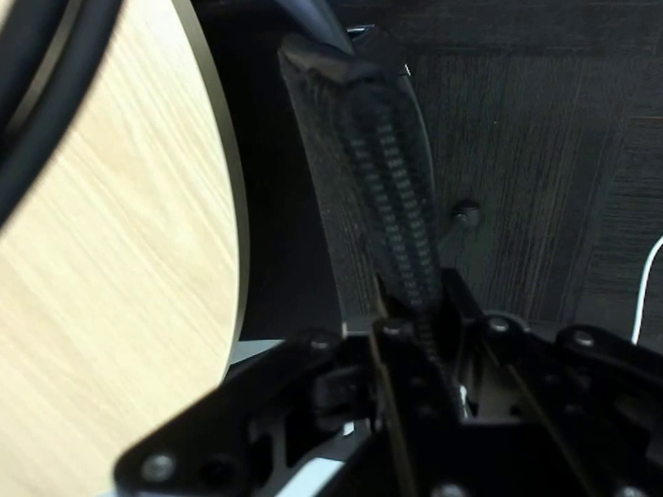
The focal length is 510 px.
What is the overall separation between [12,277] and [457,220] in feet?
3.043

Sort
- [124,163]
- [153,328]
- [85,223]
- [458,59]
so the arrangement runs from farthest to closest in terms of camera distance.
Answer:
[458,59]
[153,328]
[85,223]
[124,163]

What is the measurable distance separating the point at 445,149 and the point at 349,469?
107.0 centimetres

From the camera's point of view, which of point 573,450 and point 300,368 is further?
point 300,368

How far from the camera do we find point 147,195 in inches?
15.24

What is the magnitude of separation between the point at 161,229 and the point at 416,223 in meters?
0.302

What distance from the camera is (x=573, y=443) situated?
0.081 meters

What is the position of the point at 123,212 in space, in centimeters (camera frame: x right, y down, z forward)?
(-16.4, -2.8, 39.7)

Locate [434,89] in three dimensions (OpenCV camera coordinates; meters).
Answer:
(0.210, -0.325, 1.039)

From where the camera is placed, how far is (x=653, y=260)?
3.758ft

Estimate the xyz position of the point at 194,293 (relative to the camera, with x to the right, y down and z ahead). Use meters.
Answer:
(-0.116, 0.038, 0.424)

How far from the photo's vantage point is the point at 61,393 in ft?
1.675

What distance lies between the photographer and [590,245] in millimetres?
1151

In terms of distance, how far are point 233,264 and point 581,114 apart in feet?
2.898

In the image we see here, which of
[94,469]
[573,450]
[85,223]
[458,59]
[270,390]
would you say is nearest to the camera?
[573,450]

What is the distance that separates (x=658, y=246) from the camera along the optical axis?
3.685ft

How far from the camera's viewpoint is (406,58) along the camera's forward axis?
3.340 feet

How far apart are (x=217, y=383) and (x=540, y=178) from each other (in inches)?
34.63

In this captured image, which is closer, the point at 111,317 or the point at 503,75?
the point at 111,317

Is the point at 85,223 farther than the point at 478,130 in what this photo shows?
No

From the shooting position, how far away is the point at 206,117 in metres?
0.352

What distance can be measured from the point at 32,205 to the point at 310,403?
0.383 m

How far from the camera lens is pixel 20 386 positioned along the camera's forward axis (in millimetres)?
516
